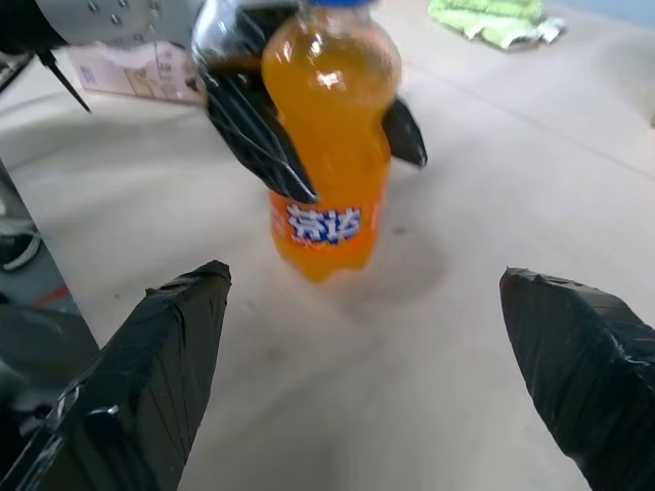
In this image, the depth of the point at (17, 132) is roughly 32cm.
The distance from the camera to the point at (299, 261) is 22cm.
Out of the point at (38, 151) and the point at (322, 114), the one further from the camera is the point at (38, 151).
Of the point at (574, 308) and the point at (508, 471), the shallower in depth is the point at (574, 308).
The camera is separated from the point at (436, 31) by 50cm.
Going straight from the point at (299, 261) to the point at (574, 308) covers 16cm.
